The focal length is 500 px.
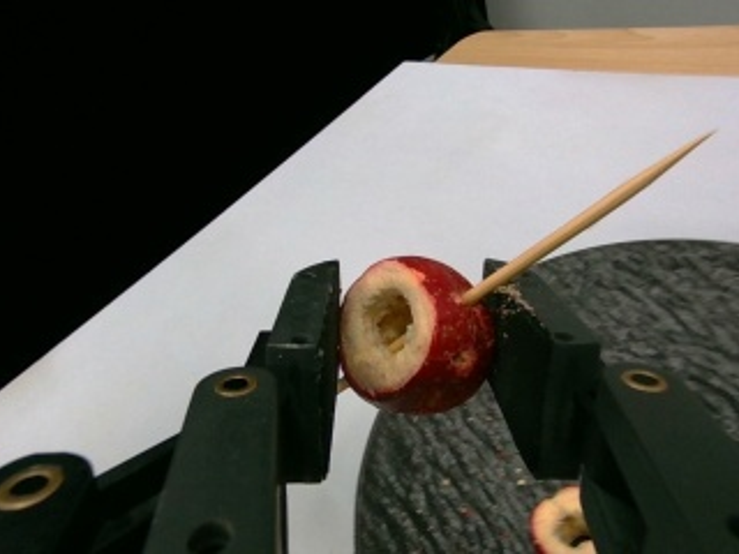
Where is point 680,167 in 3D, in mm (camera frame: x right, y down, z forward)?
(173, -61, 274)

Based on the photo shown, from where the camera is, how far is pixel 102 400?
359 mm

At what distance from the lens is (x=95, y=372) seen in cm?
39.0

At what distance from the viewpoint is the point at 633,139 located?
1.006 feet

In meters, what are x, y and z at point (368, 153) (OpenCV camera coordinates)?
(-0.001, -0.110, 0.446)

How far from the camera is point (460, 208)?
0.334 metres

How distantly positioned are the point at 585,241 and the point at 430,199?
120mm

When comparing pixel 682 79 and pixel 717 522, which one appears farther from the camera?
pixel 682 79

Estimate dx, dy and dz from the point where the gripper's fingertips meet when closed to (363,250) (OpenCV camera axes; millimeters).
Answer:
(-15, -25, 236)

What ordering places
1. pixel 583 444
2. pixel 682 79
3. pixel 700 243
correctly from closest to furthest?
pixel 583 444 → pixel 700 243 → pixel 682 79

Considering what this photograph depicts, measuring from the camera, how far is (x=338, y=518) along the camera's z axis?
8.64 inches

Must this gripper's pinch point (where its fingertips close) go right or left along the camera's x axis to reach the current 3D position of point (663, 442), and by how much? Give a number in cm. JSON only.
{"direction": "right", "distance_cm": 2.2}

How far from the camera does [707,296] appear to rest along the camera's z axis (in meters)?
0.196

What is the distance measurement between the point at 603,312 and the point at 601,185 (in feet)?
0.363

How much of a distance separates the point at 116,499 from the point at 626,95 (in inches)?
14.96

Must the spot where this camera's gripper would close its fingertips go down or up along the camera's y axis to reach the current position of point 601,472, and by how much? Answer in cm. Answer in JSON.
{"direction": "down", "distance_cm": 2.0}

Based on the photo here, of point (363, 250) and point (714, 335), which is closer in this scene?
point (714, 335)

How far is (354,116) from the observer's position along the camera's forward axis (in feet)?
1.712

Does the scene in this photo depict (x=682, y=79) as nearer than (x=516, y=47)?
Yes

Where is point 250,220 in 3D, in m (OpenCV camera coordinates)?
(-0.107, -0.051, 0.454)

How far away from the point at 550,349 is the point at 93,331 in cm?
45.5

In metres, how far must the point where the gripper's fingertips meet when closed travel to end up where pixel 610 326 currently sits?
0.132

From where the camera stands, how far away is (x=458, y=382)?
8.7cm

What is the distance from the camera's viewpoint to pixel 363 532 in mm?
187

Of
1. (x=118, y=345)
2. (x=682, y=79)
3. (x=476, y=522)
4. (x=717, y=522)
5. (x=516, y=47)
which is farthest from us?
(x=516, y=47)

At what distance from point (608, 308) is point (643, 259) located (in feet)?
0.089

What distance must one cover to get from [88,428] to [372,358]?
331 mm
